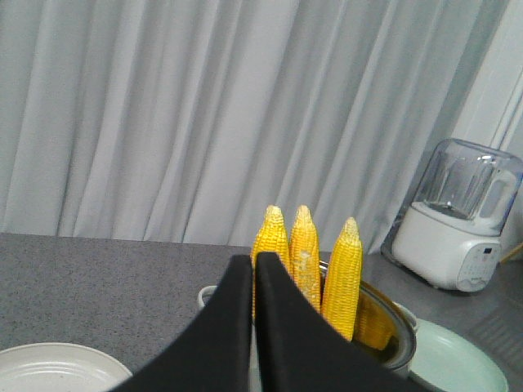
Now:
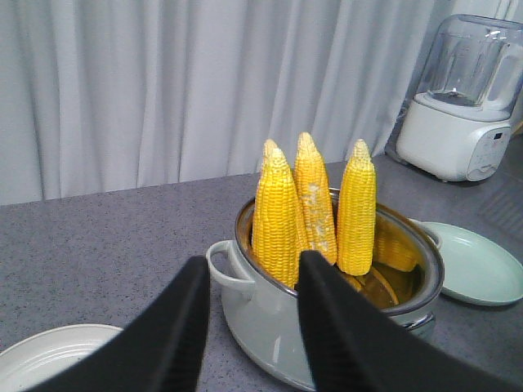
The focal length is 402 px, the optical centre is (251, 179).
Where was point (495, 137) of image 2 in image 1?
[485, 251]
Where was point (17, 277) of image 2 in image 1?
[19, 296]
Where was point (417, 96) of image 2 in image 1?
[413, 204]
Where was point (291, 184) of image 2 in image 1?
[284, 240]
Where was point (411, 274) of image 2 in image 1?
[385, 352]
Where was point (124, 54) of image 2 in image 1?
[160, 121]
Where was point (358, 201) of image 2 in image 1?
[344, 273]
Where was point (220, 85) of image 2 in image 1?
[236, 161]
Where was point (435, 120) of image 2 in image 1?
[428, 227]
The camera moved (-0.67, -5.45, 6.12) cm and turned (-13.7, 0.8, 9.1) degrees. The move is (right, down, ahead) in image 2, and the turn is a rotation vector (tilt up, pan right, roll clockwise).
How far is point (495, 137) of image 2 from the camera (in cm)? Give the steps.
Match in image 1: (485, 251)
Lens distortion: small
With the camera's turn undone = (485, 251) rotated by (13.7, -0.8, -9.1) degrees = (478, 117)
Shift in y = 117 − 137 = -20 px
Pixels from centre = 117 − 179 = -62 px
Depth = (focal length × move down − pixels from centre × move ahead) / shift = (402 × (-5.45) − (-62) × 6.12) / (-20) = (-2190.9 − (-379.44)) / (-20) = -1811.46 / (-20) = 90.6 cm
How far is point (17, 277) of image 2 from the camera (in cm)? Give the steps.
Match in image 1: (19, 296)
Lens distortion: small
With the camera's turn undone = (19, 296) rotated by (13.7, -0.8, -9.1) degrees = (36, 231)
Shift in y = 231 − 277 = -46 px
Pixels from centre = 231 − 179 = 52 px
Depth = (focal length × move down − pixels from centre × move ahead) / shift = (402 × (-5.45) − 52 × 6.12) / (-46) = (-2190.9 − 318.24) / (-46) = -2509.14 / (-46) = 54.5 cm
